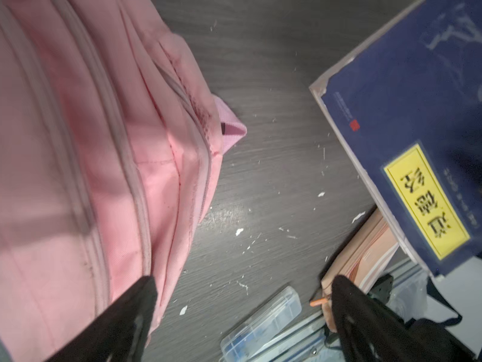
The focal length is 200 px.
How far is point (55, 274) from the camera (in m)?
0.110
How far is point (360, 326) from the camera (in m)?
0.074
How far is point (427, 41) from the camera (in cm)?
12.5
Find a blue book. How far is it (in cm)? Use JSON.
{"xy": [421, 98], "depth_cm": 13.4}
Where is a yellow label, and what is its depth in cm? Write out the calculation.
Position in the image: (409, 171)
Endpoints: (400, 155), (453, 250)
Size in the image = sqrt((453 - 400)**2 + (250 - 155)**2) = 109 px
Actual size ~ 8.4 cm
Distance = focal length * actual size / size in the image = 200 * 8.4 / 109 = 15.4 cm
